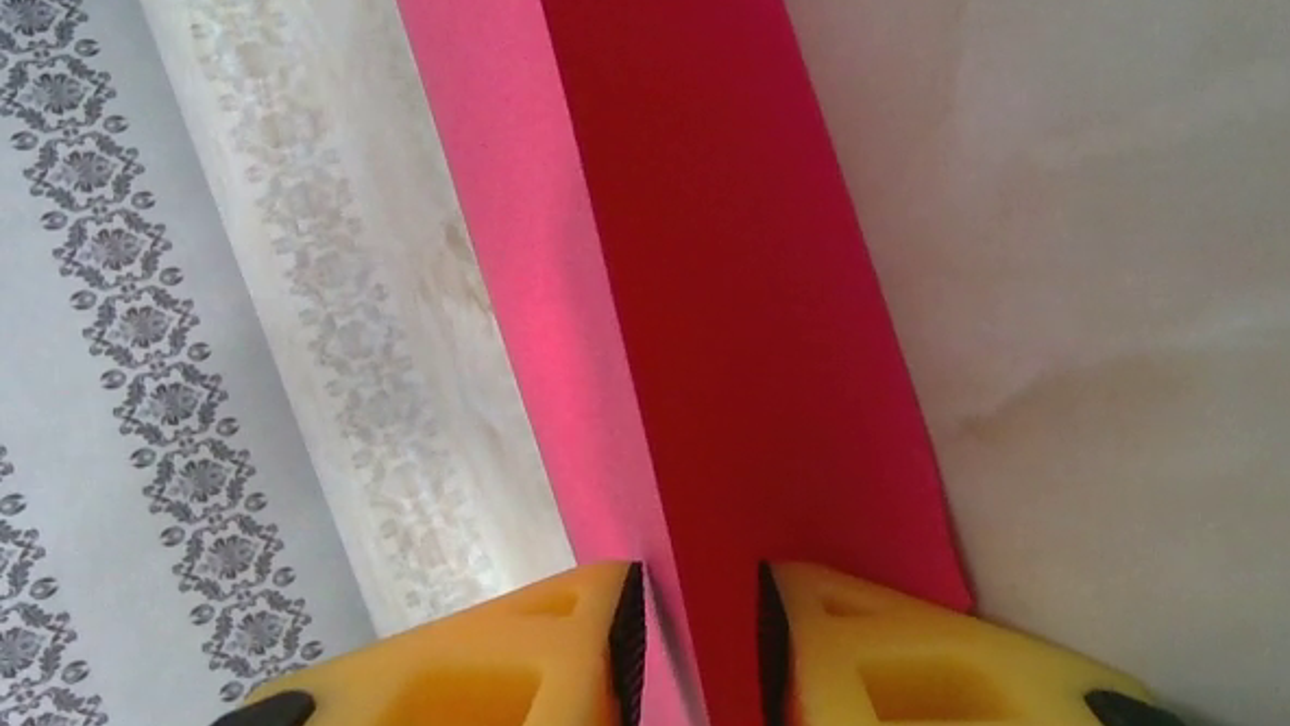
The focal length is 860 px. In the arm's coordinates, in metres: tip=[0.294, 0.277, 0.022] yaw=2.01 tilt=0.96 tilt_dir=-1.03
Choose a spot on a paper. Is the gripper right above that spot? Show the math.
Paper: at (698, 291)
Spot straight below the gripper: (703, 601)
Offset right in the image ≈ -0.004 m
Offset up in the image ≈ 0.037 m
Image right, in the arm's axes = (cos(yaw), sin(yaw)) = (cos(2.01), sin(2.01)) = (-0.425, 0.905)
Image up, in the arm's axes = (-sin(yaw), cos(yaw)) = (-0.905, -0.425)
Move = offset right × image right + offset up × image up = -0.004 × (-0.425, 0.905) + 0.037 × (-0.905, -0.425) = (-0.032, -0.019) m
Target = tip + move = (0.294, 0.277) + (-0.032, -0.019) = (0.262, 0.258) m
Distance to move = √((-0.032)² + (-0.019)²) = 0.037 m
Lined up (within 0.02 m)? 0.037 ≥ 0.02, so no
